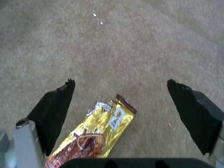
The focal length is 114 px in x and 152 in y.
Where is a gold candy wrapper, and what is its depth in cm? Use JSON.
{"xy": [98, 130], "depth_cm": 20.5}
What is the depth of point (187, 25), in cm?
34.3
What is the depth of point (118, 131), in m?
0.195
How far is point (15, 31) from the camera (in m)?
0.276
